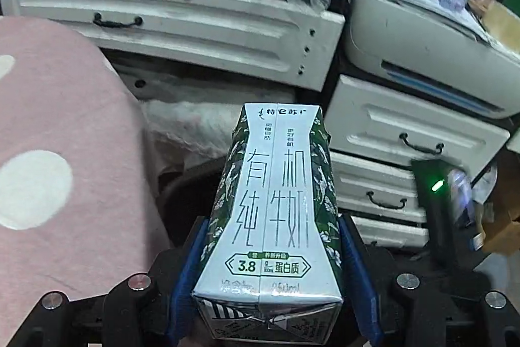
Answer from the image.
the trash bin seen at (194, 184) vs the green-and-white milk carton seen at (271, 218), which is further away

the trash bin

Does a 3.3 inches opening suffice to grasp the green-and-white milk carton seen at (271, 218) across its width? Return a boolean.

true

